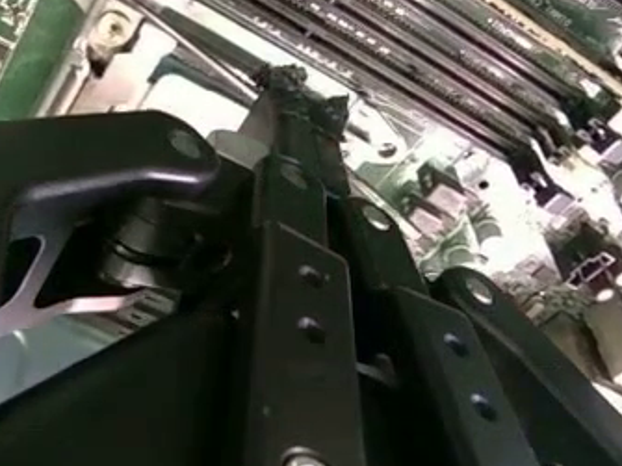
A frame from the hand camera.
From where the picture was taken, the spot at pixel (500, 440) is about 0.082 m away.
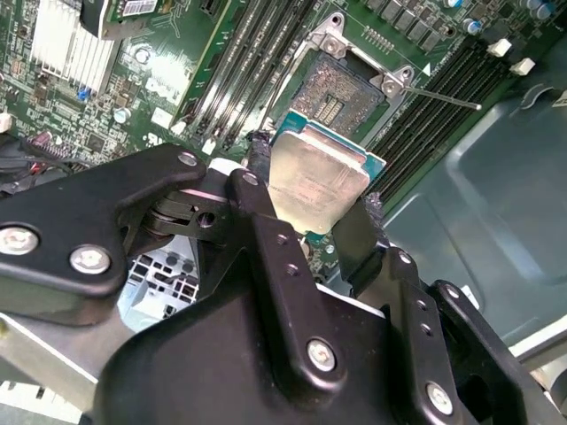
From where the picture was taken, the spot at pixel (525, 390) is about 0.084 m away.
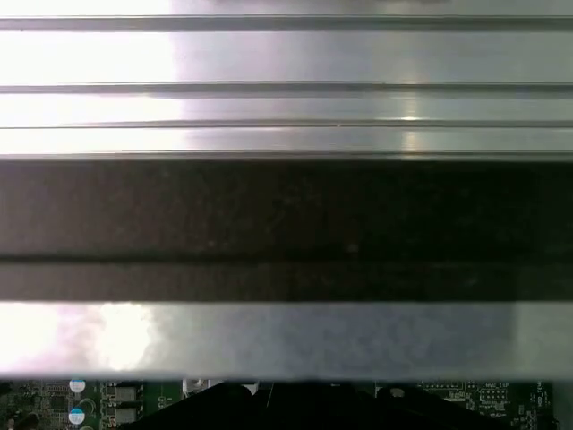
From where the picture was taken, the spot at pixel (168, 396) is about 0.176 m away.
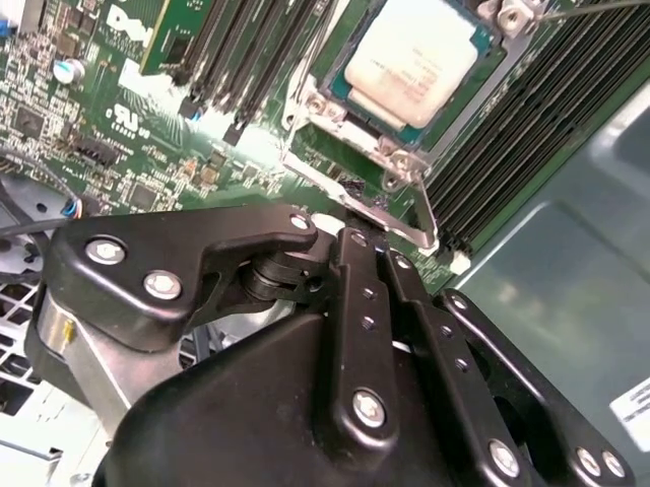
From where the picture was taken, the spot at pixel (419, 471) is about 0.065 m away.
